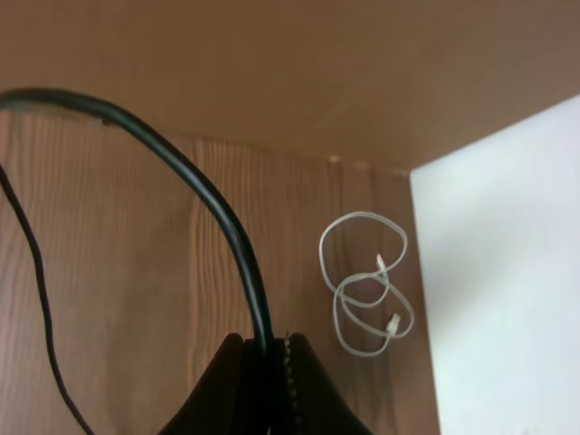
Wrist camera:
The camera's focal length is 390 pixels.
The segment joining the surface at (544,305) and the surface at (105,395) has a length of 18.7 in.
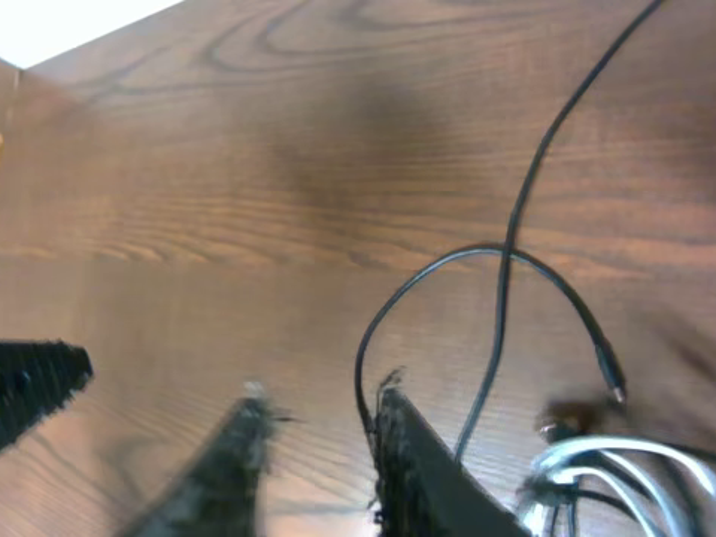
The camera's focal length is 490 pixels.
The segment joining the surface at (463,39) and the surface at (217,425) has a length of 15.6 in.
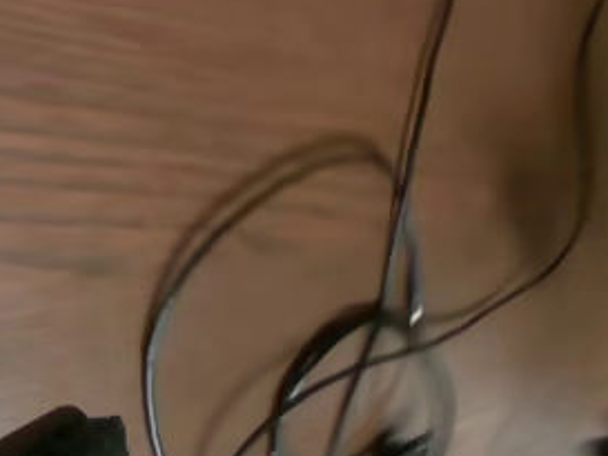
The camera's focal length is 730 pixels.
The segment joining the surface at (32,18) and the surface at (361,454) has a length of 13.1 in.
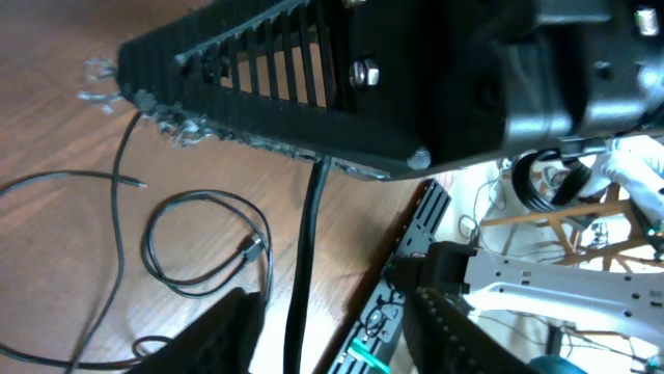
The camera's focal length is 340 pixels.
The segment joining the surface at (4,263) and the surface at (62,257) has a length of 1.7 in.
